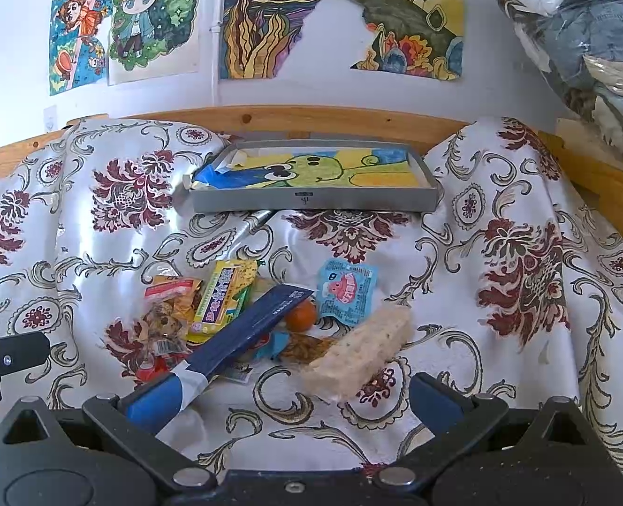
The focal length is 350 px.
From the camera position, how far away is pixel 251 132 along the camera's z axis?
69.3cm

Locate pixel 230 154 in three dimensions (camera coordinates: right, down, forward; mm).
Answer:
(-156, -195, 659)

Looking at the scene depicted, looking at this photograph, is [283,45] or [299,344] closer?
[299,344]

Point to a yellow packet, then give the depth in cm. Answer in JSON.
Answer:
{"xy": [226, 301], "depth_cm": 34.9}

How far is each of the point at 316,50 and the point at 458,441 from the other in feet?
2.54

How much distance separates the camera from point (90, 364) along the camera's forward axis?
0.834ft

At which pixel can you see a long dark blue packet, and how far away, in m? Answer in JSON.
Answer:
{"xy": [254, 329], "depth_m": 0.292}

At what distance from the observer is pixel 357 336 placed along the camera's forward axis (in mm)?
279

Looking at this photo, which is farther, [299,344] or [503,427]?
[299,344]

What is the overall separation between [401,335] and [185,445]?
19.9 centimetres

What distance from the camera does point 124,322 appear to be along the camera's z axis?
339 millimetres

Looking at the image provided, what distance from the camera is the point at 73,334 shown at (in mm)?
272

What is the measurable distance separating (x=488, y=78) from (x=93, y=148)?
2.647ft

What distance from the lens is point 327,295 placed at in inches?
14.86

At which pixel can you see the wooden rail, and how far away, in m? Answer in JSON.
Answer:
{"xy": [292, 118], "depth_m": 0.675}

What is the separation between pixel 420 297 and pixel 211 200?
1.024 feet

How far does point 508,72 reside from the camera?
62.1 cm

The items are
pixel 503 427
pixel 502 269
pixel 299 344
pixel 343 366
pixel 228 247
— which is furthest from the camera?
pixel 228 247

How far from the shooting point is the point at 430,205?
18.17 inches

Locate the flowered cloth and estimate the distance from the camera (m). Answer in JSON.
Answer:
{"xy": [503, 372], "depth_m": 0.252}

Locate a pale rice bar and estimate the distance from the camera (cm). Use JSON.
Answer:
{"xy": [362, 353], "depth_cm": 25.6}

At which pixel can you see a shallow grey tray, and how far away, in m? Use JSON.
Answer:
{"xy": [315, 198], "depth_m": 0.471}

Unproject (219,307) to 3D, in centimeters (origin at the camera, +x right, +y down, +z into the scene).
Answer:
(-9.3, 5.5, 34.6)
